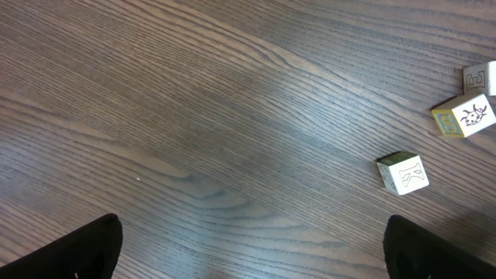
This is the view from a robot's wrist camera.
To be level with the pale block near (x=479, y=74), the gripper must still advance 165mm.
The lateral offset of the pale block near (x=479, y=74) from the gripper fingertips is 214mm right.
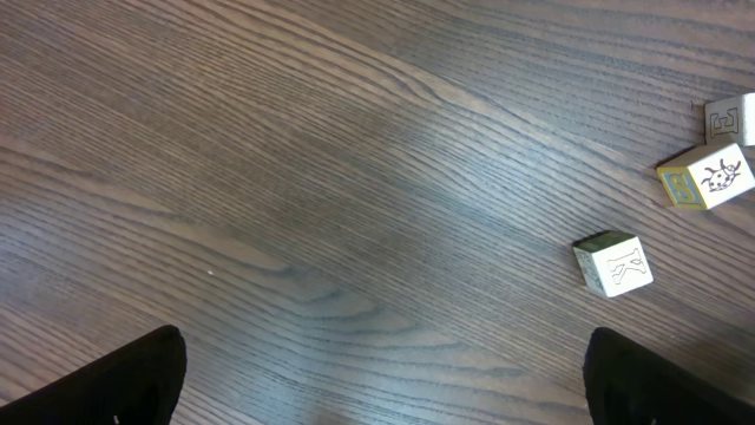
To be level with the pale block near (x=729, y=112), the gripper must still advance 165mm.
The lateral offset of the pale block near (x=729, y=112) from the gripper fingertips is 214mm right.
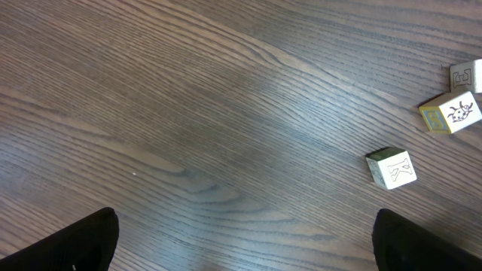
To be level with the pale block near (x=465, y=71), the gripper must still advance 165mm.
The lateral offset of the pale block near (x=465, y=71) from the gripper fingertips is 214mm right.
